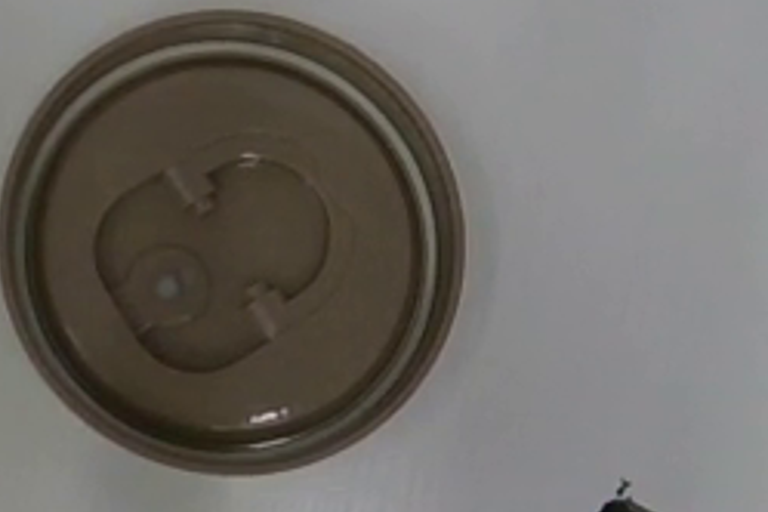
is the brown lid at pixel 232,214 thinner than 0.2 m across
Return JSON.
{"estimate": true}
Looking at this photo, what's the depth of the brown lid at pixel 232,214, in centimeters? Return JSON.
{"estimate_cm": 30.7}
